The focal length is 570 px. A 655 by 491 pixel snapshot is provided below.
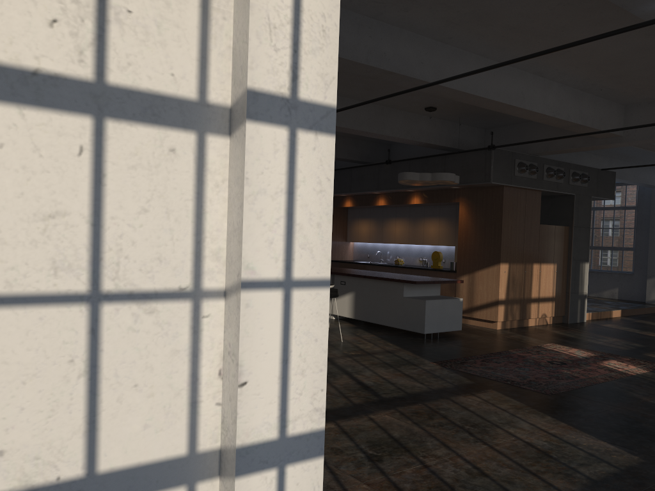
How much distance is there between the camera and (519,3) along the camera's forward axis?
219 inches

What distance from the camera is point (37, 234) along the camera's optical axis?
1.80m

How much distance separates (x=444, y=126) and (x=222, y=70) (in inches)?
364

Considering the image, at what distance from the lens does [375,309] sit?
33.4 ft

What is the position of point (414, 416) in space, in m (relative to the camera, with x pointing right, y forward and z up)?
(0.58, 5.17, -1.45)

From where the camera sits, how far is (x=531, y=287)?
36.8 ft

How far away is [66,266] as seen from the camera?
1.85 meters

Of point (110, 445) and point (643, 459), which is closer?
point (110, 445)

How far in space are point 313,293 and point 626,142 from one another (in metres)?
8.67

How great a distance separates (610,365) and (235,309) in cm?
695

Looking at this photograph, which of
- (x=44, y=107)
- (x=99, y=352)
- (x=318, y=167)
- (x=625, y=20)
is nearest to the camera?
(x=44, y=107)

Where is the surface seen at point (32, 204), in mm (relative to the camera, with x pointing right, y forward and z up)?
(-1008, 1787, 169)

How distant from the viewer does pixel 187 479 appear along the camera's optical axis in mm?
2142

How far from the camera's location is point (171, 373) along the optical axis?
2085mm

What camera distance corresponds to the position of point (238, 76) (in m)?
2.13

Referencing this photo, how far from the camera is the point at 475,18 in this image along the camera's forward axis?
19.5 feet

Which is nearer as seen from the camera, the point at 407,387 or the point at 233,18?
the point at 233,18

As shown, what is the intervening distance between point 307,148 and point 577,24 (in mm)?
5017

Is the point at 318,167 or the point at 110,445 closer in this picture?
the point at 110,445

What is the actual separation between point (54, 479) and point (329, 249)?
1.26 metres

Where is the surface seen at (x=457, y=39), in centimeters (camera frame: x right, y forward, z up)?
(122, 659, 254)

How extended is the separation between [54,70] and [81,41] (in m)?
0.13

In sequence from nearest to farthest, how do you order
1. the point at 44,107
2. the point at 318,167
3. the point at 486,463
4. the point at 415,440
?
the point at 44,107
the point at 318,167
the point at 486,463
the point at 415,440
